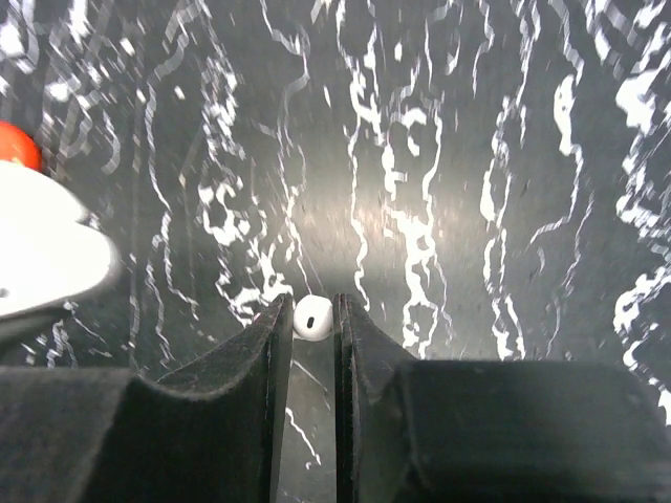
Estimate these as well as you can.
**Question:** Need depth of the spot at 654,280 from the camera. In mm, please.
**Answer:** The spot at 654,280 sits about 290 millimetres away.

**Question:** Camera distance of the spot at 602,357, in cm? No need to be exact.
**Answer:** Maybe 29 centimetres.

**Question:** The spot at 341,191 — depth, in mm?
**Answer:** The spot at 341,191 sits about 286 millimetres away.

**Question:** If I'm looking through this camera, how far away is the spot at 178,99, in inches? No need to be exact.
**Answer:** Maybe 11 inches.

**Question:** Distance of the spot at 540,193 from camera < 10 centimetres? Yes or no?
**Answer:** No.

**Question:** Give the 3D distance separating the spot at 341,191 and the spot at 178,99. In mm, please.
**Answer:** About 130 millimetres apart.

